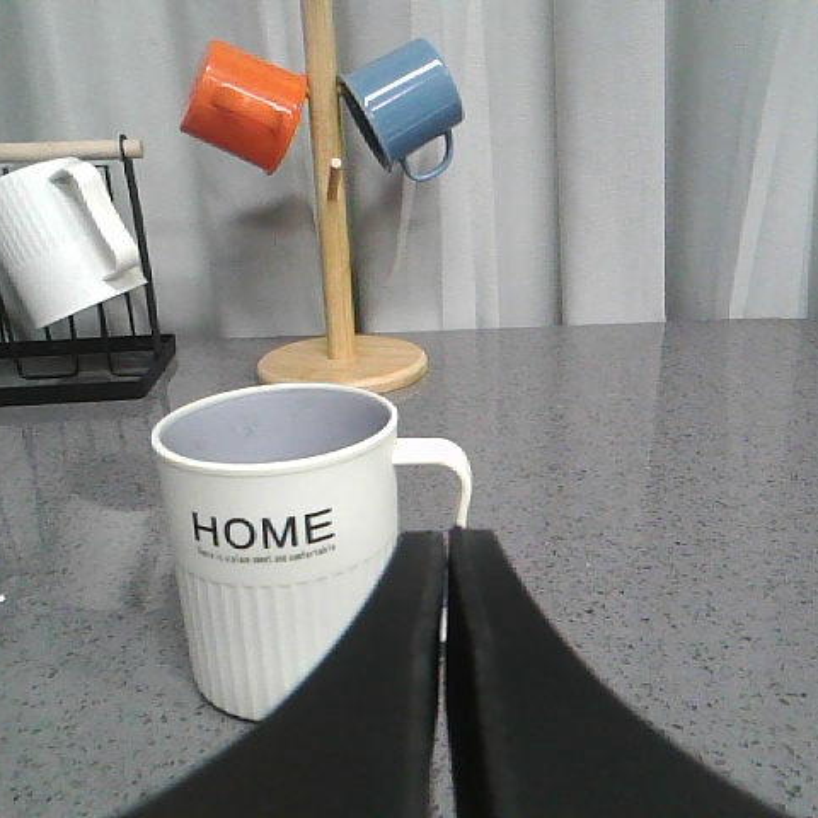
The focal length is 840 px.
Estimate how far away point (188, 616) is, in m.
0.29
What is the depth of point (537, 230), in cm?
73.7
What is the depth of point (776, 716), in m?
0.29
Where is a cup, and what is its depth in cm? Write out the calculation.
Position in the image: (63, 246)
Endpoints: (27, 168), (91, 303)
Apparent size = sqrt((91 - 27)^2 + (303 - 168)^2) = 149 px
True size: about 9.3 cm
Distance from the camera = focal length * true size / apparent size = 840 * 9.3 / 149 = 52.4 cm
